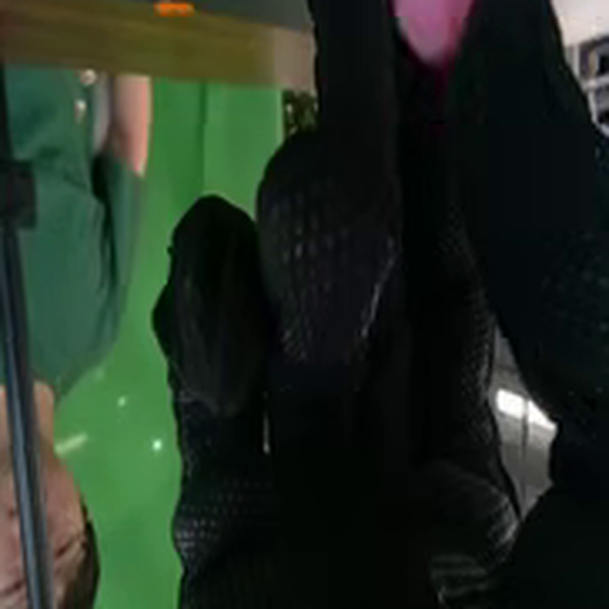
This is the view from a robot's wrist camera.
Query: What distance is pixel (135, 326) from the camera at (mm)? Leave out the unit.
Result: 1052
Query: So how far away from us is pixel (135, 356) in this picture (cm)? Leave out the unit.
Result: 105.6
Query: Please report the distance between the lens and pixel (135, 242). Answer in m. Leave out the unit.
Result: 0.903
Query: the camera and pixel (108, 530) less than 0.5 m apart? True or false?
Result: false
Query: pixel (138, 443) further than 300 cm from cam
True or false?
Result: false
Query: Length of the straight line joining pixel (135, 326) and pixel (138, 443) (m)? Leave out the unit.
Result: 0.181
